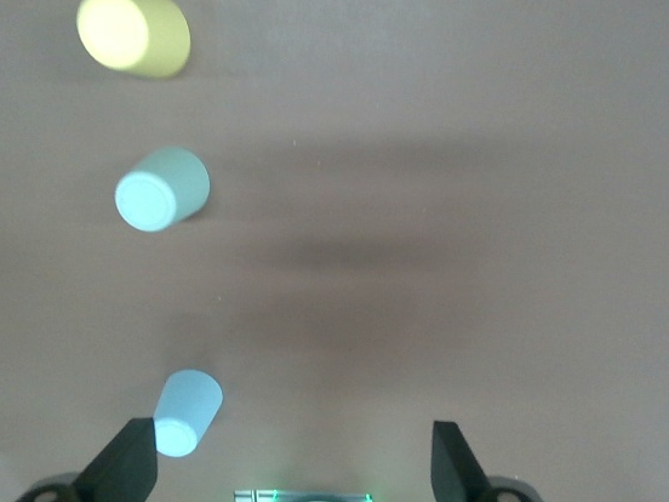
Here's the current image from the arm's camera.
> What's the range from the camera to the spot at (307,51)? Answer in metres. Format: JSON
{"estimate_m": 0.451}
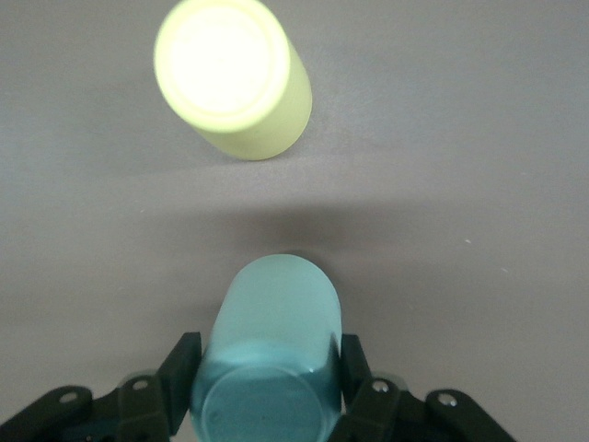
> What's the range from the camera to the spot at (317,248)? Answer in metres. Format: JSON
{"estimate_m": 0.236}
